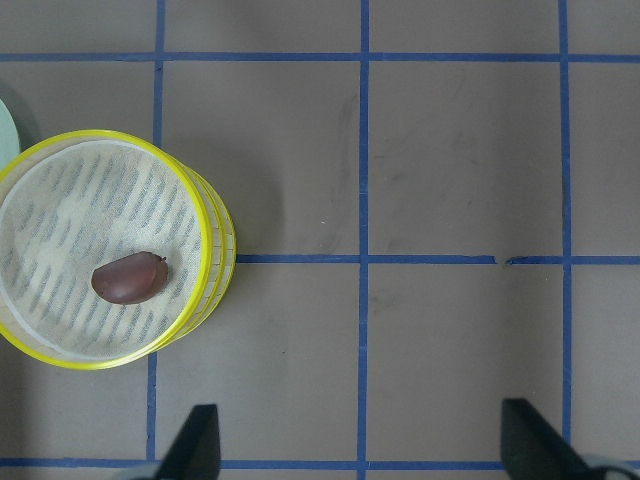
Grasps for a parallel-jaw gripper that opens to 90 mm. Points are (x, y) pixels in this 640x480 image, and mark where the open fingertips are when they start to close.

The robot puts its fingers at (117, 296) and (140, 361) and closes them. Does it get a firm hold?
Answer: No

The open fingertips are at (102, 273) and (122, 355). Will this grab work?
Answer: No

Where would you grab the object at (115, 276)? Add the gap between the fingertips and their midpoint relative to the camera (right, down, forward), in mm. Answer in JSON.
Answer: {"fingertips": [[123, 247], [148, 311]], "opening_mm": 66, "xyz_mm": [-182, 41, 443]}

